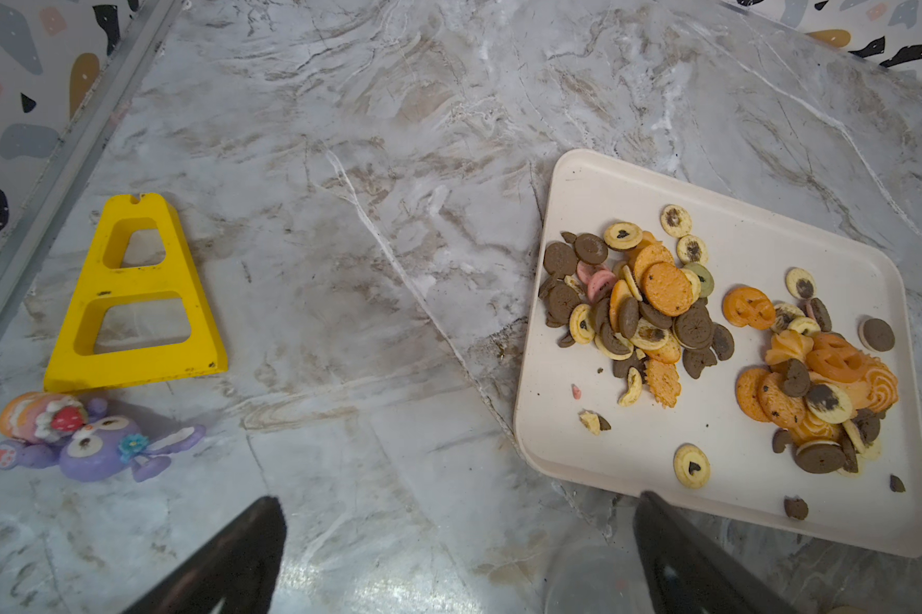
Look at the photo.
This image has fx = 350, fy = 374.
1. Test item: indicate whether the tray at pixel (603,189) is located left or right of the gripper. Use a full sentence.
In this image, the tray at pixel (603,189) sits on the gripper's right.
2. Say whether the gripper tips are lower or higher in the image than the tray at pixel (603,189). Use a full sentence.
In the image, the gripper tips appear lower than the tray at pixel (603,189).
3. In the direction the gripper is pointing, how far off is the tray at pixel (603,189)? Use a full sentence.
Depth-wise, along the approach, the tray at pixel (603,189) lies in front of the fingers by 27.8 cm.
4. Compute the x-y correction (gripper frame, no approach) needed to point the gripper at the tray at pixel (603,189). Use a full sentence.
The in-plane displacement from the gripper axis to the tray at pixel (603,189) amounts to 13.4 cm to the right and 3.8 cm up.
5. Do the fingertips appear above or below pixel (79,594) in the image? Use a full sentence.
The fingertips appear above pixel (79,594) in the image.
